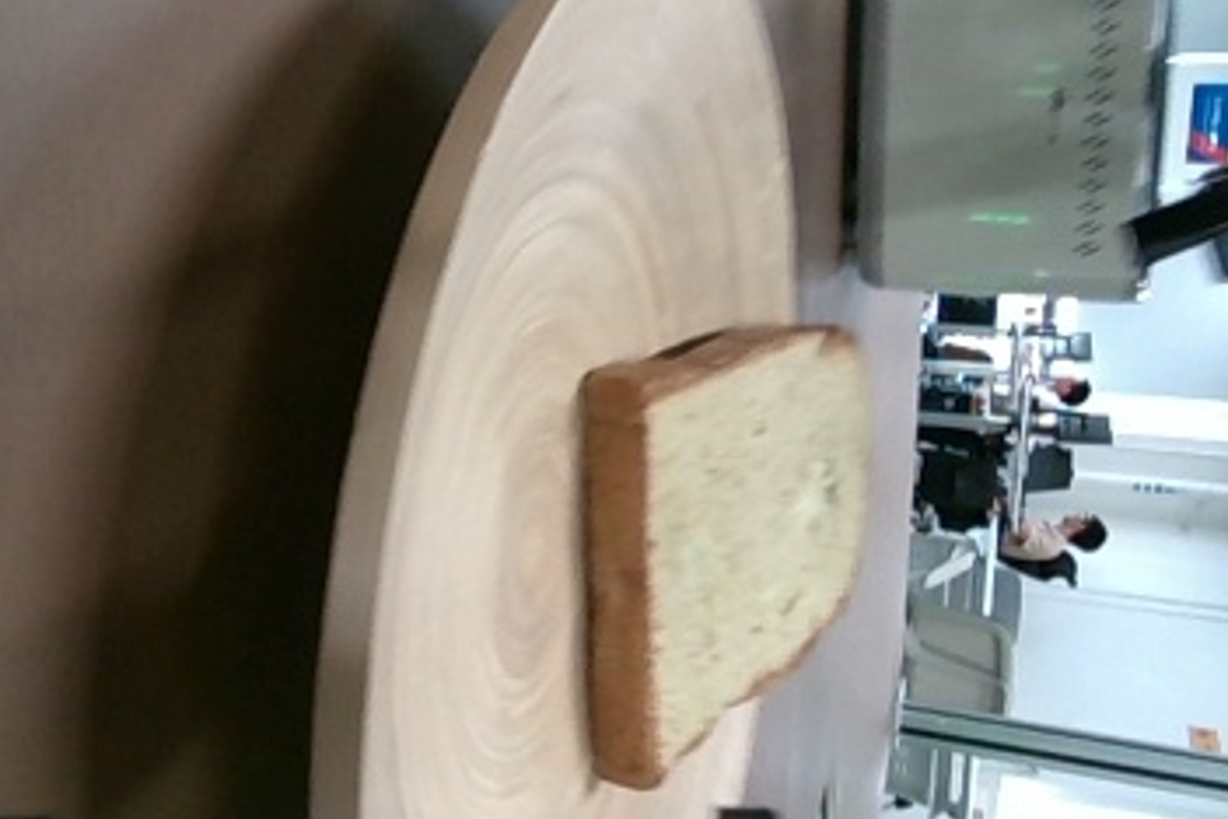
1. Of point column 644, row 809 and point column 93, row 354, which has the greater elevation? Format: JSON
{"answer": "point column 644, row 809"}
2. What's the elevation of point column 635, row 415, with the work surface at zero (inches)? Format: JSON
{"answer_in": 1.5}
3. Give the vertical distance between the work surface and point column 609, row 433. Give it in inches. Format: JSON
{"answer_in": 1.3}
